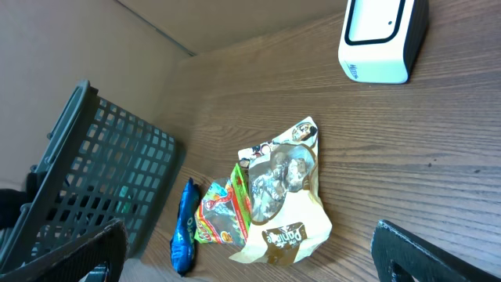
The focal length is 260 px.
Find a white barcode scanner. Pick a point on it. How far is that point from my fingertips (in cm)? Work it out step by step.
Where the fingertips would meet: at (247, 233), depth ≈ 9.5 cm
White barcode scanner: at (385, 23), depth ≈ 31.4 cm
Forward = object depth − fingertip depth = 31.4 − 9.5 = 21.9 cm
Right of the fingertips ≈ 17.2 cm
Down from the fingertips ≈ -18.0 cm
Distance = √(forward² + right² + down²) = √(21.9² + 17.2² + (-18.0)²) = 33.2 cm
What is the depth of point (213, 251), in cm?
48.1
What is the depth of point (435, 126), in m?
0.297
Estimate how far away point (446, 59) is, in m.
0.316
